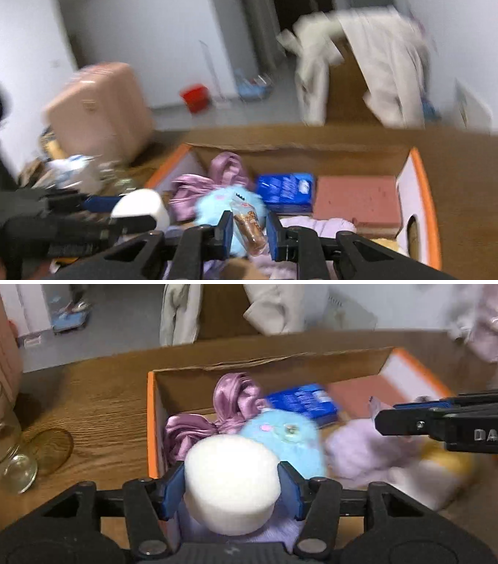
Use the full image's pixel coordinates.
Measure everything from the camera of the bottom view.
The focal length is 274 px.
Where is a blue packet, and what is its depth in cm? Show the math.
Location: (304, 402)
Opposite edges: (281, 390), (338, 414)
Size in pixels = √((338 - 281)² + (414 - 390)²) = 62 px
Physical size ≈ 7.3 cm
Distance from the camera = focal length × physical size / size in pixels = 274 × 7.3 / 62 = 32.3 cm
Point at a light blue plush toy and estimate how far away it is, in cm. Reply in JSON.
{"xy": [286, 438], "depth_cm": 24.0}
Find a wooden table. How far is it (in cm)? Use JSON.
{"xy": [95, 405], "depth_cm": 33.5}
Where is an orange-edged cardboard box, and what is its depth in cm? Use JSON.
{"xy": [152, 434], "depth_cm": 20.4}
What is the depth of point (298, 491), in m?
0.11
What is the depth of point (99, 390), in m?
0.36
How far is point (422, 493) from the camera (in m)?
0.18
